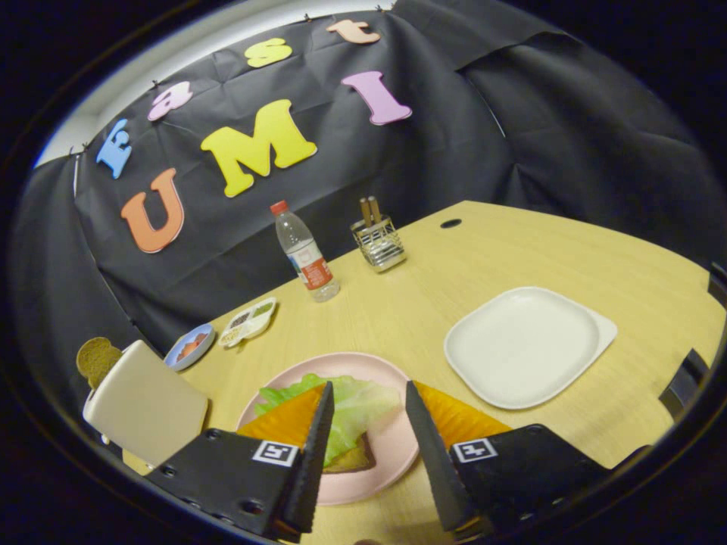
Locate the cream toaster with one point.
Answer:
(145, 409)

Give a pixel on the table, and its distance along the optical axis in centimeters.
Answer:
(490, 250), 38.1 centimeters

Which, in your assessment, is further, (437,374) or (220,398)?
(220,398)

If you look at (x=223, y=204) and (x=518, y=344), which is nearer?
(x=518, y=344)

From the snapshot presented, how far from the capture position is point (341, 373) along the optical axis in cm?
24.8

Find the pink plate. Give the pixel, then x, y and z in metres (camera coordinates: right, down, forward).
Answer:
(384, 371), at (0.019, 0.108, 0.214)

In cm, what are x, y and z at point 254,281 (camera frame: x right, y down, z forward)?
(-38.5, 3.4, 79.7)

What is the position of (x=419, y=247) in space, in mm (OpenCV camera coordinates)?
(129, -67, 546)

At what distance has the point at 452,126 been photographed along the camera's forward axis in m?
0.73

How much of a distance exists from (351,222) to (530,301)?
2.211 feet

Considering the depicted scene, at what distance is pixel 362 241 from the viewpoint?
1.515 feet

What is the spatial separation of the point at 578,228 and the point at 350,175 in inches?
27.22

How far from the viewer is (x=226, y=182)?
68.2cm

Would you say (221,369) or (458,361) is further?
(221,369)

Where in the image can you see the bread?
(352, 459)

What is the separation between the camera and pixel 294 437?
7.7 centimetres

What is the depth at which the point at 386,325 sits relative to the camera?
324 millimetres

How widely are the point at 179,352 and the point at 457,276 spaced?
2.471ft

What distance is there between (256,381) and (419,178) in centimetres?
85.0

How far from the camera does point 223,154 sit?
2.121ft

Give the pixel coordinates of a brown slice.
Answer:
(96,359)

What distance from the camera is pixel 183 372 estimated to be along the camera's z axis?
1.499ft
